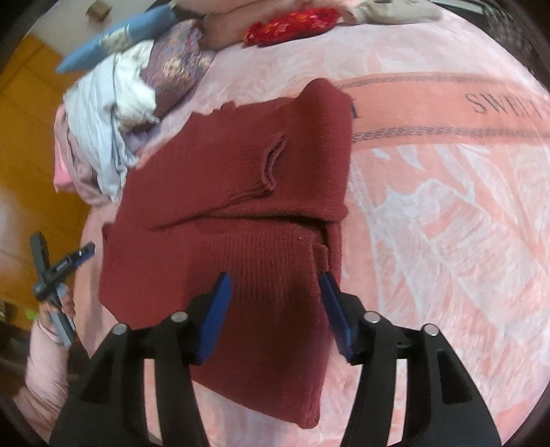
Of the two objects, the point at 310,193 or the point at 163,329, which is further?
the point at 310,193

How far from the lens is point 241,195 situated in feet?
0.73

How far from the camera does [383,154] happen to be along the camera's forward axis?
0.620ft

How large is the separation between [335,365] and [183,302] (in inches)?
7.17

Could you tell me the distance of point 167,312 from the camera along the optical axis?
23.4cm

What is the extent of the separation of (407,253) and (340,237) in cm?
6.1

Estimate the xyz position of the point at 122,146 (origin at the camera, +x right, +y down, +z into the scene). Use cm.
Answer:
(-42.3, -21.7, 43.9)

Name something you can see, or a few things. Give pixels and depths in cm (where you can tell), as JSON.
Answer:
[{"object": "pink sleeve", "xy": [45, 371]}, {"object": "sweater", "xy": [261, 268], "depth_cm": 18.6}]

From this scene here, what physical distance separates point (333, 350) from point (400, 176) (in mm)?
171

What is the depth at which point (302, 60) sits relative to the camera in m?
0.32

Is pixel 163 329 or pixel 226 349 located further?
pixel 226 349

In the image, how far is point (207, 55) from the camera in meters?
0.54

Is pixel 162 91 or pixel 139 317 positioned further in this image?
pixel 162 91

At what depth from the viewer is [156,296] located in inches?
9.91

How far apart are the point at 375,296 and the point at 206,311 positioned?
0.13 meters

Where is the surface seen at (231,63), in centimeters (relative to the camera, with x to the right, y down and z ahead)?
(-12.9, -47.1, 46.9)

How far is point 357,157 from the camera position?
0.20 meters

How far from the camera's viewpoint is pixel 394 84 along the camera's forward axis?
20.8cm
